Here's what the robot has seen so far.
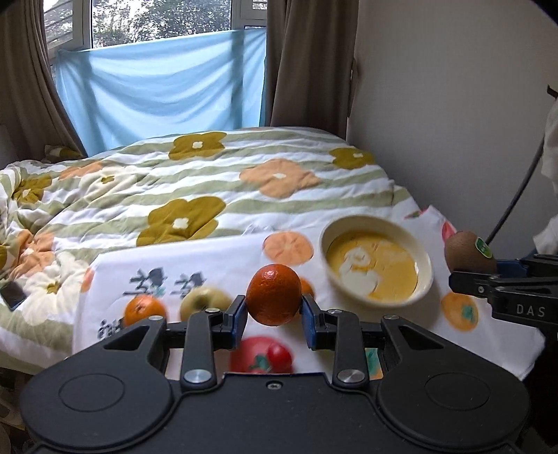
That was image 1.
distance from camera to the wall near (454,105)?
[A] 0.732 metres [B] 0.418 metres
A
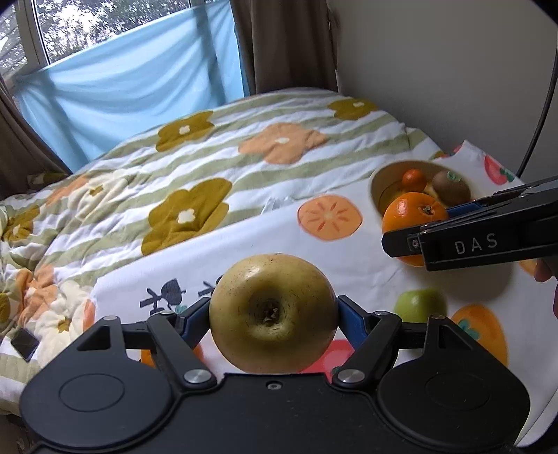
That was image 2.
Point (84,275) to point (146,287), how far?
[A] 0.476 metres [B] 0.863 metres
A
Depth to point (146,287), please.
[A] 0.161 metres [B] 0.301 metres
B
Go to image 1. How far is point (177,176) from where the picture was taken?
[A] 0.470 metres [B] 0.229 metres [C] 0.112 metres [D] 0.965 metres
D
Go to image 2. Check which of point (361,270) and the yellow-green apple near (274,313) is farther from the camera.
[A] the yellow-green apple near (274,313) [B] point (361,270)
B
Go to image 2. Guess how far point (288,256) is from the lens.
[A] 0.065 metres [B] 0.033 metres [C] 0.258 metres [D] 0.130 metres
D
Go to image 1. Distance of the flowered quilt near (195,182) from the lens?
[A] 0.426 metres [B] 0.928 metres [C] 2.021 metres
B
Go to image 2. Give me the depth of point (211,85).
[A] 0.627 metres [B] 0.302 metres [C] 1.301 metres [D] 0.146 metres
C
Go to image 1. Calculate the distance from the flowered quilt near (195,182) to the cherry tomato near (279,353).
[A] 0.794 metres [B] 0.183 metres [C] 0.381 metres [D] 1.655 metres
A
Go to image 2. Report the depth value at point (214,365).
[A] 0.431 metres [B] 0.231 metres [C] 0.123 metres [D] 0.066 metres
B
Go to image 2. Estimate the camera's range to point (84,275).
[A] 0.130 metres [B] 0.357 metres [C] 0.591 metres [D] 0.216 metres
C
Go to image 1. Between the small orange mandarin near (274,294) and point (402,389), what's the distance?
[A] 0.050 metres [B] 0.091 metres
B
